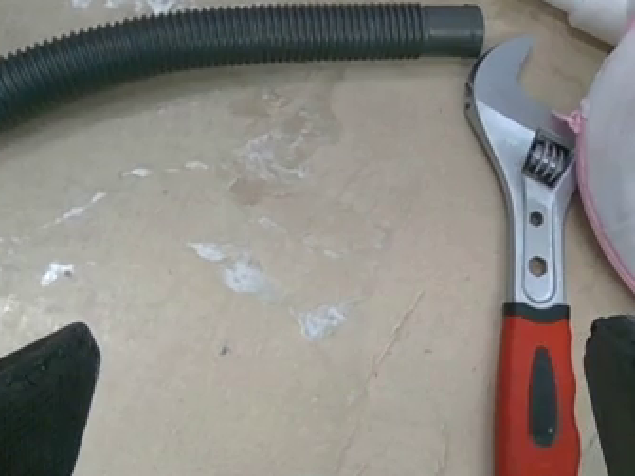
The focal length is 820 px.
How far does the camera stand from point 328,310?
1.118 feet

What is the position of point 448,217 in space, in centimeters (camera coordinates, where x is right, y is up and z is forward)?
(5.8, 0.9, 35.3)

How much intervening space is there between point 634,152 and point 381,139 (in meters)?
0.107

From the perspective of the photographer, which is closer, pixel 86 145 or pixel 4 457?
pixel 4 457

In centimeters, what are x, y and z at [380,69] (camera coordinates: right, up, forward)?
(2.9, 7.5, 36.0)

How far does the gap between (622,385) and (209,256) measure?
0.223m

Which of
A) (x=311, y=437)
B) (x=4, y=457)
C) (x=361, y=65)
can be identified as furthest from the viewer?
(x=361, y=65)

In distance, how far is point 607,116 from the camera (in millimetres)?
316

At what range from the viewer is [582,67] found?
373mm

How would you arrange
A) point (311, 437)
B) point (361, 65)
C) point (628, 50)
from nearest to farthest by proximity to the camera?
point (628, 50)
point (311, 437)
point (361, 65)

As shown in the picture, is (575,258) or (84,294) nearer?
(84,294)

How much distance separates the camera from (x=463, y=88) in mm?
363

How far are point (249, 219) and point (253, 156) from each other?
27mm

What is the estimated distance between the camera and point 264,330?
0.336 metres

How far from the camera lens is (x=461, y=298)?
13.72 inches

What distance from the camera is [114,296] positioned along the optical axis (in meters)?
0.331

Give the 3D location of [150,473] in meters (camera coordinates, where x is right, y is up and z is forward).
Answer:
(-0.063, -0.089, 0.323)

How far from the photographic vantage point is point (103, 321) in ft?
1.080

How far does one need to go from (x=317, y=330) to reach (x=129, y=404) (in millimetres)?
78

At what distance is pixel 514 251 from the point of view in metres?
0.346

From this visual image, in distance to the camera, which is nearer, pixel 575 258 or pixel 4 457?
pixel 4 457

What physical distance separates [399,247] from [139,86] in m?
0.128

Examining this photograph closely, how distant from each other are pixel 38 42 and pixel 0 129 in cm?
3.9
